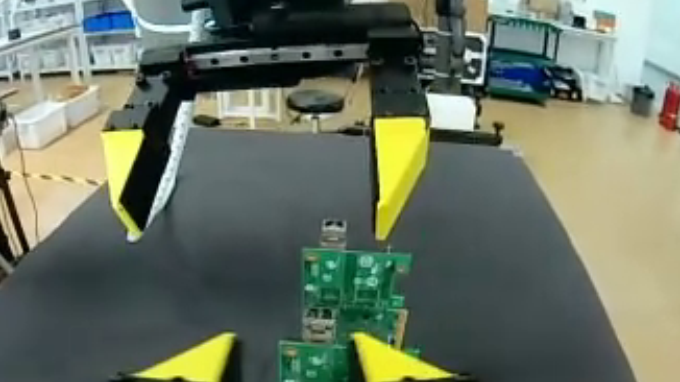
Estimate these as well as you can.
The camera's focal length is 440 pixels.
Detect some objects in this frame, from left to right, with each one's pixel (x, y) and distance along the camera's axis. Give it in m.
white storage bin: [42, 124]; 2.623 m
white storage bin: [82, 103]; 3.007 m
blue storage bin: [109, 21]; 3.887 m
white storage bin: [122, 55]; 4.188 m
black round stool: [316, 105]; 2.166 m
green circuit board: [330, 278]; 0.264 m
black trash can: [641, 99]; 3.354 m

